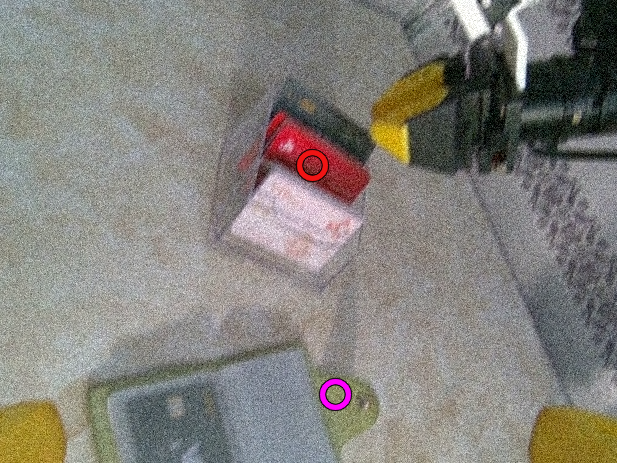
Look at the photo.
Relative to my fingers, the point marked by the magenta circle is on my right.
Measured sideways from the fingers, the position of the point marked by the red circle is 0.4 in to the right.
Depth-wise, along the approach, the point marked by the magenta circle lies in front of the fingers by 7.7 in.
